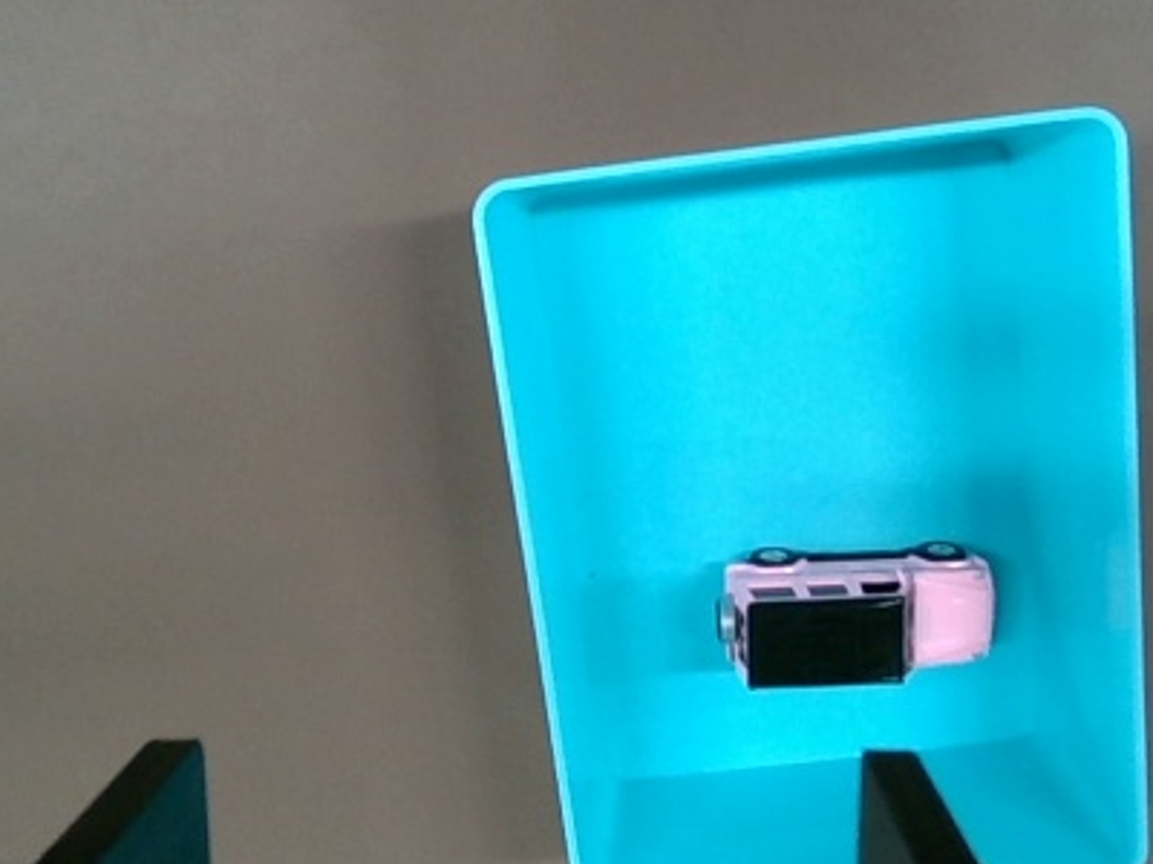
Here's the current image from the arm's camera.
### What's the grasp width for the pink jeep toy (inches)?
~2.3in

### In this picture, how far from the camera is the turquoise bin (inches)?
~20.5in

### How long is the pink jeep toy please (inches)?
~4.8in

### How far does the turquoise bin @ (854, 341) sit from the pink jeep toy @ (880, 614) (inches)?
~4.9in

